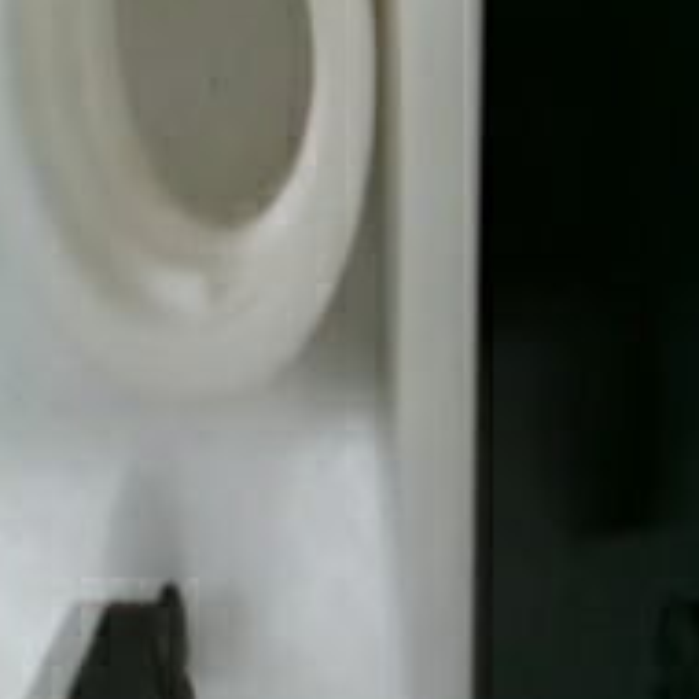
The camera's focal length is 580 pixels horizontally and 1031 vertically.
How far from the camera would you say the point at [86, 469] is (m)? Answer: It's about 0.096 m away.
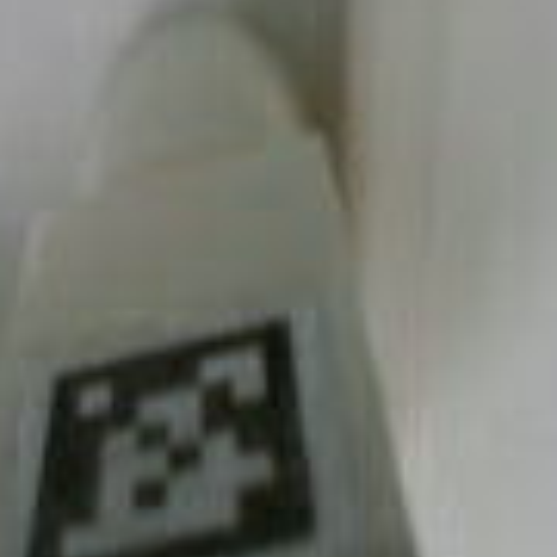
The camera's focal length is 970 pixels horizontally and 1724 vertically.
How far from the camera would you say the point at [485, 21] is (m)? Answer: It's about 0.105 m away.
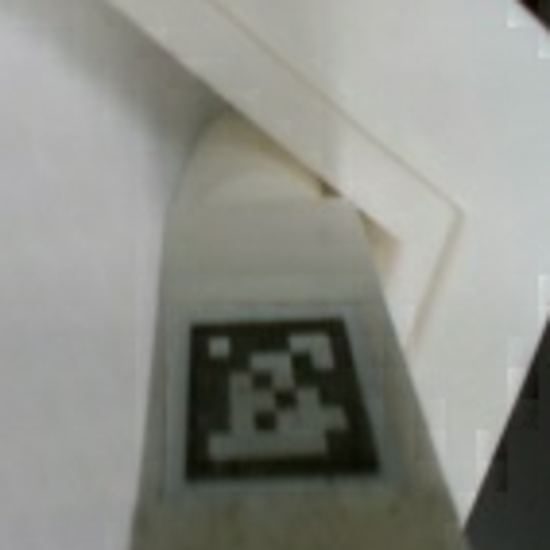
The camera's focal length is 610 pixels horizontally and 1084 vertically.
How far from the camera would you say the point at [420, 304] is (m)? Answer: It's about 0.108 m away.
